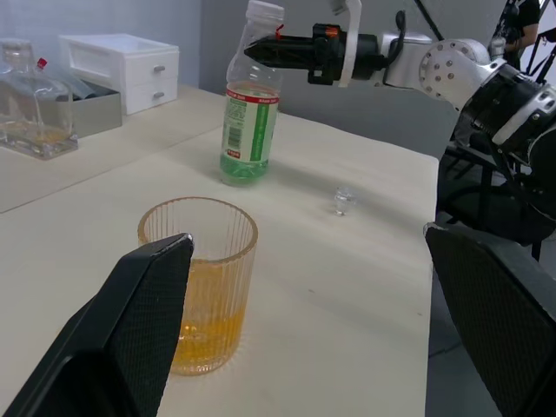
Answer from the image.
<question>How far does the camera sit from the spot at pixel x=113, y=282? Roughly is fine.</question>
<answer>about 68 millimetres</answer>
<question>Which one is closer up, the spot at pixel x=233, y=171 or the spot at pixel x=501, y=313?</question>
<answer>the spot at pixel x=501, y=313</answer>
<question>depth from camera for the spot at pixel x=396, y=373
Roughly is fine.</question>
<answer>about 242 millimetres</answer>
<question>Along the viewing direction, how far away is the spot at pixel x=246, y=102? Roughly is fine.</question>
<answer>about 407 millimetres</answer>
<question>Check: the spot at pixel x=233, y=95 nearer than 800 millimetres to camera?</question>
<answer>yes</answer>
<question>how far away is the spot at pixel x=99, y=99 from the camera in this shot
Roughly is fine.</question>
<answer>about 485 millimetres</answer>
